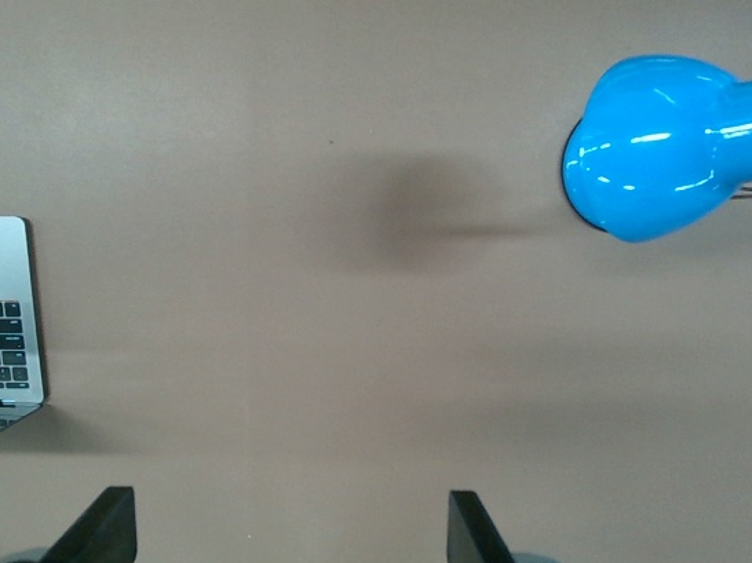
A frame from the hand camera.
- jaw tips to the lamp @ 668,139 forward along the tool axis: 16 centimetres
- end effector line-up move for the lamp @ 668,139: 21 centimetres right / 14 centimetres up
